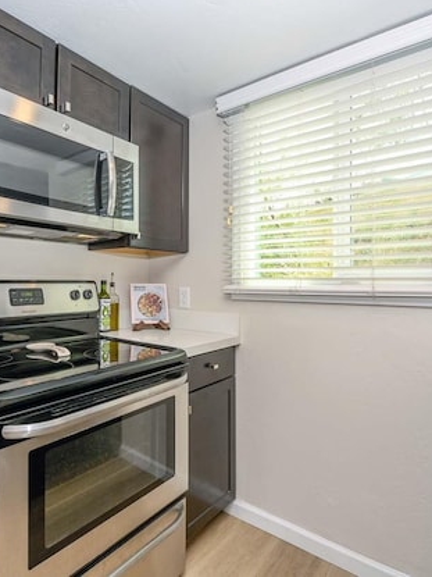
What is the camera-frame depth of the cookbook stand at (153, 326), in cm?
217.4
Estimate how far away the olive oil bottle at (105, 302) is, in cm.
207.4
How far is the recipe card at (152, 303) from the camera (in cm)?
219.7
